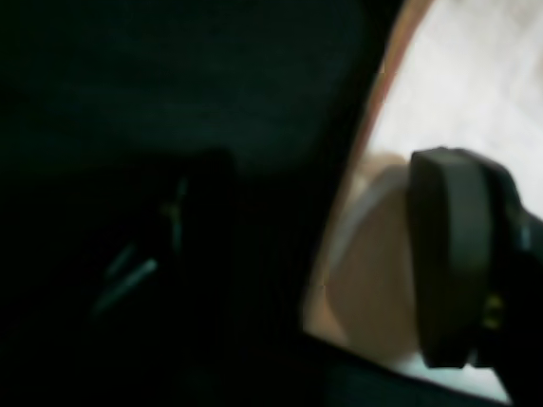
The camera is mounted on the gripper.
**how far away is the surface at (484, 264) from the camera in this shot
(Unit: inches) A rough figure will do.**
3 in.

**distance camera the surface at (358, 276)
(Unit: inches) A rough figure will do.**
5 in.

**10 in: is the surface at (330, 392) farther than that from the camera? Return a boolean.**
False

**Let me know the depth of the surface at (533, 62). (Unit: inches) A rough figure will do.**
5 in.

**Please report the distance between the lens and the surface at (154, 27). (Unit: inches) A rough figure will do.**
5 in.

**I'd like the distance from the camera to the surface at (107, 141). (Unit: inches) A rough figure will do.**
5 in.

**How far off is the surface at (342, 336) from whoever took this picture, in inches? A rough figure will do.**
5 in.

